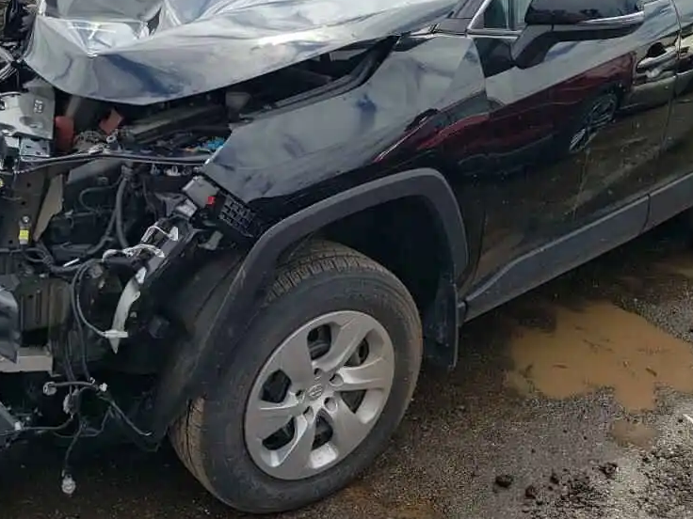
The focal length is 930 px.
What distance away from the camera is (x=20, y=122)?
8.25 feet

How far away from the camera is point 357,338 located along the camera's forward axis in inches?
109

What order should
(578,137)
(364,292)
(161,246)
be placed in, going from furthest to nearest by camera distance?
(578,137) > (364,292) > (161,246)

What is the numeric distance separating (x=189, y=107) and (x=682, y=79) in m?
2.12

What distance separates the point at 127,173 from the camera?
2.40 m

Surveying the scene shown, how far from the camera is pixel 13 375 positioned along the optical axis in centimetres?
251

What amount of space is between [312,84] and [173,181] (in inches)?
19.4

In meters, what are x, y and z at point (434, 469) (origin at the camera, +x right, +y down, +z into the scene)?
(0.28, 0.69, 3.13)

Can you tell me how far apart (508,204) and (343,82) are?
829 millimetres

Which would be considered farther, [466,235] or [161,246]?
[466,235]

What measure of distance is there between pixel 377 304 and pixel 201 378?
601mm

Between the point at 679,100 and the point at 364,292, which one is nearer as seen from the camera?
the point at 364,292

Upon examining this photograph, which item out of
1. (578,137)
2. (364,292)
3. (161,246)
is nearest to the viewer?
(161,246)

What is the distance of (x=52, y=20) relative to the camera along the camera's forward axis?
2.68 meters

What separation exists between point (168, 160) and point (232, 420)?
0.74 meters

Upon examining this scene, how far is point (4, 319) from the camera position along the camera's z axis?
89.9 inches

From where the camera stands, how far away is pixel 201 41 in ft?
8.15

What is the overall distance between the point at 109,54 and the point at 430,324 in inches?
52.9

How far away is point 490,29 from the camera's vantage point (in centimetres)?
291

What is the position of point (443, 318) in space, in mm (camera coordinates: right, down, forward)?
(308, 187, 3022)

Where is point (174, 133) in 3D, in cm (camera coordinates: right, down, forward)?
(-47, -34, 247)

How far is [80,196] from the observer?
243 cm

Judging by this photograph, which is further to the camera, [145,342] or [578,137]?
[578,137]
